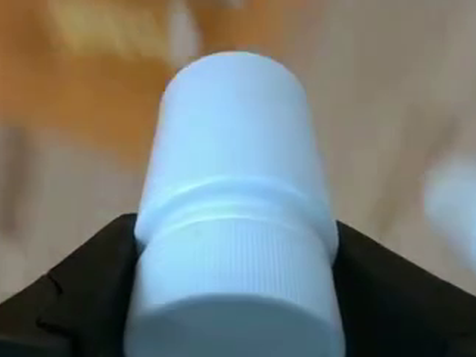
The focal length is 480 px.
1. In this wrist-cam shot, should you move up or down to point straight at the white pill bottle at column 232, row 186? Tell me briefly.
Shift up, then it points at the white pill bottle at column 232, row 186.
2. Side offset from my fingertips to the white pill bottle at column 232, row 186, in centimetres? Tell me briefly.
About 0.3 centimetres left, I think.
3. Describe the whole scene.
A plain white plastic bottle with a ribbed cap fills the middle of the view, with the cap nearest the camera. Dark gripper parts show on both sides of it near the bottom. The background is a blurry beige surface with an orange area at the upper left and a whitish shape at the right edge.
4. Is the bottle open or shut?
The bottle is shut, with its cap on.
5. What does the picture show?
It shows a close-up of a white capped bottle between dark gripper fingers, above a blurry beige and orange background.
